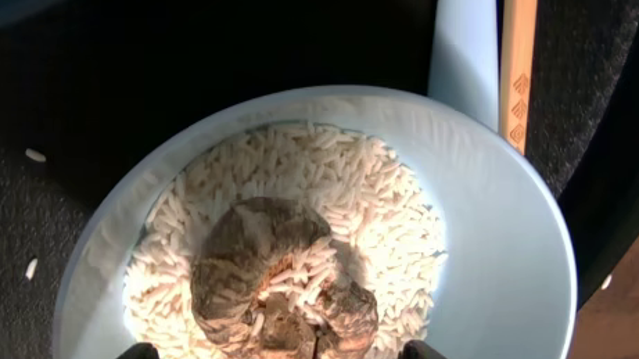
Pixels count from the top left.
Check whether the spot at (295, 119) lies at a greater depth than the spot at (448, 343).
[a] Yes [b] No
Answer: [b]
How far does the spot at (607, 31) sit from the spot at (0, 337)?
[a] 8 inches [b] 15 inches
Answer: [a]
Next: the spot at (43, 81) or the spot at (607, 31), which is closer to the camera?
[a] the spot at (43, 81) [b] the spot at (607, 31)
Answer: [a]
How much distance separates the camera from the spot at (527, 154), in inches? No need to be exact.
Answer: 6 inches
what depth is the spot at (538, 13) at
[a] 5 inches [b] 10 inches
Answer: [a]
